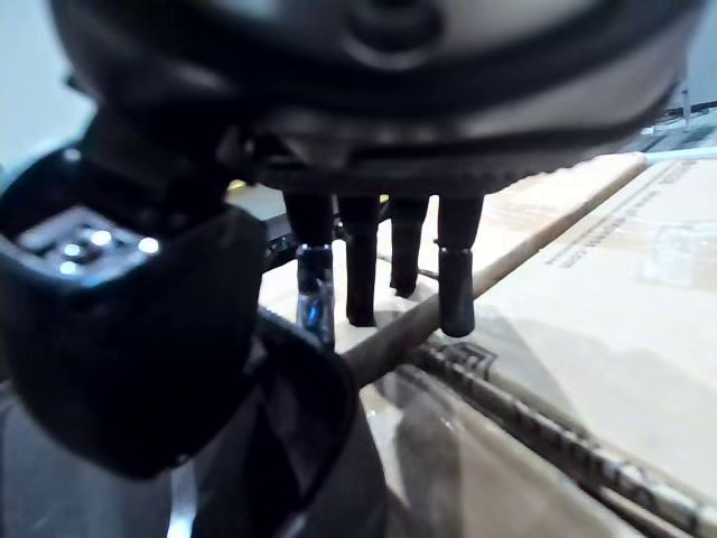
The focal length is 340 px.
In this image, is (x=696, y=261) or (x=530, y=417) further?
(x=696, y=261)

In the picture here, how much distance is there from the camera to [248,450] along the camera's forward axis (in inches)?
3.63

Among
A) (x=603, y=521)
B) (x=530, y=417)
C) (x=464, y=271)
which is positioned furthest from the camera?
(x=464, y=271)

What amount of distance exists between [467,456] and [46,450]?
16.3cm

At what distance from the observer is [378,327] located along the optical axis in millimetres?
140

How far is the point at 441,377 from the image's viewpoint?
0.13m

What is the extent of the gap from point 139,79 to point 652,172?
0.33m

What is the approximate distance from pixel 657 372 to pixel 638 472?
0.05 meters

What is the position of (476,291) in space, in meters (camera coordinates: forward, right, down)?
(0.171, 0.056, 0.008)

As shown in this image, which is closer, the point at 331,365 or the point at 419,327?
the point at 331,365

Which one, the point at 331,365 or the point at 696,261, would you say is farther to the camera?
the point at 696,261

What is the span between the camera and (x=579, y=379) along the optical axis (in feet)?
0.36

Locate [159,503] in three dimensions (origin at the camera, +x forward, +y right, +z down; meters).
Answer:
(0.099, -0.060, 0.067)

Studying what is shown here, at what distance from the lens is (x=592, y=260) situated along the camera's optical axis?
0.568 ft

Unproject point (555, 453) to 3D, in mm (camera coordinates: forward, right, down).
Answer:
(90, 50, 47)

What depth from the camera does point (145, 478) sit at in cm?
6.4

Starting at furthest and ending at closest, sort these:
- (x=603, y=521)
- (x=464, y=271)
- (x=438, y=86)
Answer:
(x=464, y=271)
(x=603, y=521)
(x=438, y=86)

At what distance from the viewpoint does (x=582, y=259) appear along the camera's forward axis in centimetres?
17.7

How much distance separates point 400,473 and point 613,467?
53mm

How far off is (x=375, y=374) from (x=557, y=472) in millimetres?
69

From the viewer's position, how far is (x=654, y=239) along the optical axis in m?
0.17

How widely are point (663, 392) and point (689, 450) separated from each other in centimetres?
2.0

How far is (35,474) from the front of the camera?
0.416 feet
